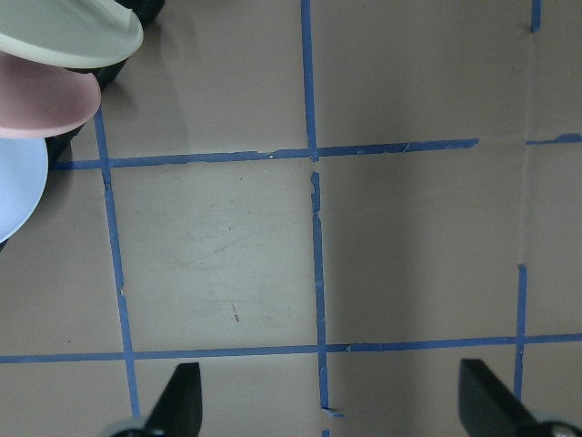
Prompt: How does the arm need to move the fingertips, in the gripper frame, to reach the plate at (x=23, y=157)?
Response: 12.3 inches left, then 3.6 inches up, then 12.3 inches forward.

